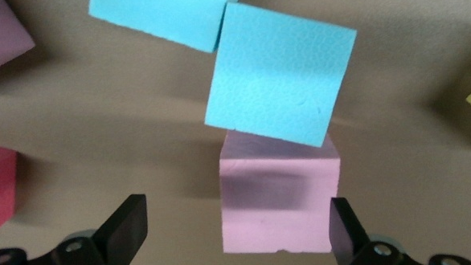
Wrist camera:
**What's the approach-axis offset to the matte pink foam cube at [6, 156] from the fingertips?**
56 mm

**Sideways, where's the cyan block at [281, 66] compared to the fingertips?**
21 mm right

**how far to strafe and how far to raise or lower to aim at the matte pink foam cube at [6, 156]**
168 mm left; 15 mm up

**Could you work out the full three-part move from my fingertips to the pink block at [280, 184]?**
22 mm right; 16 mm up; 0 mm forward

